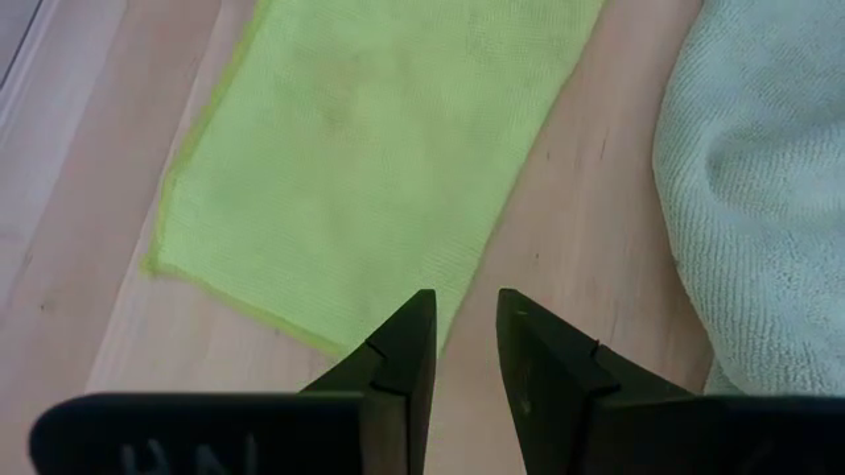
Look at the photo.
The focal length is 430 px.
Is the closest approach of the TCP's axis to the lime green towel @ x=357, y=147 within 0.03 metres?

No.

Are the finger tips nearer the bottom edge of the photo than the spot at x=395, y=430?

No.

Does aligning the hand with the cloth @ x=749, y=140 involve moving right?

Yes.

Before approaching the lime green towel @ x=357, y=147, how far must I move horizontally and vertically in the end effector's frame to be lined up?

Left 0.043 metres; up 0.029 metres.

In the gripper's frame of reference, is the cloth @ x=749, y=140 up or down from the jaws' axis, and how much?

Up 0.035 metres.

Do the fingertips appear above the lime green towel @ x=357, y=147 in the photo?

No.

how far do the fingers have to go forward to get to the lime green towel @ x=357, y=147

0.106 metres.

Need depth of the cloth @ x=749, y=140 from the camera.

0.177 metres.

